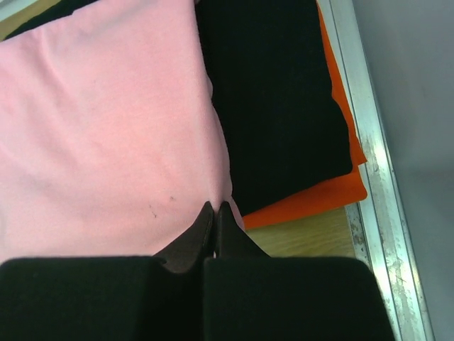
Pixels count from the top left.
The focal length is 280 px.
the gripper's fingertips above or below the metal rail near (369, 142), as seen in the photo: Below.
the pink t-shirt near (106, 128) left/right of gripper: Left.
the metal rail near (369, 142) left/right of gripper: Right.
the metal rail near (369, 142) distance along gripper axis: 2.9 inches.
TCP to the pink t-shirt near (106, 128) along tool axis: 2.8 inches.
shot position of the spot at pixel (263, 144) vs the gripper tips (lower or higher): Higher.
